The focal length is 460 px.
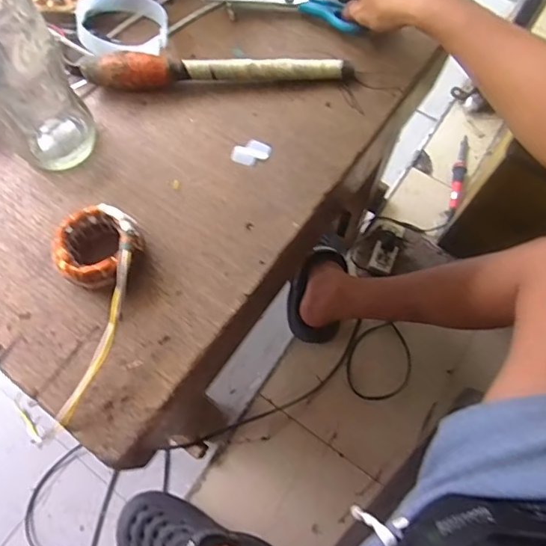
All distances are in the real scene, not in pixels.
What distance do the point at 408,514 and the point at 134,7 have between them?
0.642 metres

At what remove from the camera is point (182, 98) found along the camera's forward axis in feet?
1.646

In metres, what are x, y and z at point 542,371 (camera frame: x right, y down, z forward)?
(0.322, 0.115, 0.573)

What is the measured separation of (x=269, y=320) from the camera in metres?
1.083

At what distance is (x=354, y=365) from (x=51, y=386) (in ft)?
1.979

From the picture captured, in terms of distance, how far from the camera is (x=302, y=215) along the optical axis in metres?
0.453

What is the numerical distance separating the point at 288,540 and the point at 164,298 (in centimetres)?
57.5

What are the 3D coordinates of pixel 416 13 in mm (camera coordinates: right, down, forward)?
(132, -239, 404)

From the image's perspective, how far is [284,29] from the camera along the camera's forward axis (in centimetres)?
53.6

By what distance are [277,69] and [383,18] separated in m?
0.122

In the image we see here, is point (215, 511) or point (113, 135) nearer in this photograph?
point (113, 135)

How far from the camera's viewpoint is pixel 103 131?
48.3 cm

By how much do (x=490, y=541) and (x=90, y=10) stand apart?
666 mm

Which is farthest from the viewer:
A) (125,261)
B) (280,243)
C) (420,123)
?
(420,123)

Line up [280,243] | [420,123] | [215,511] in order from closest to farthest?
[280,243], [215,511], [420,123]

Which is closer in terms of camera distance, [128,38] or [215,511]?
[128,38]

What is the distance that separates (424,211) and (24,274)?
84.2 centimetres

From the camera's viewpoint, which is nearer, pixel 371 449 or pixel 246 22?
pixel 246 22

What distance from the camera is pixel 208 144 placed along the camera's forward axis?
483mm

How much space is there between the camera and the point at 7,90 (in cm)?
40.0

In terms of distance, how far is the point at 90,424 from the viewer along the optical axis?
0.389 m

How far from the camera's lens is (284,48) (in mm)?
529

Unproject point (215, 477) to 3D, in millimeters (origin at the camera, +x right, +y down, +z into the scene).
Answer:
(-99, 341, 826)
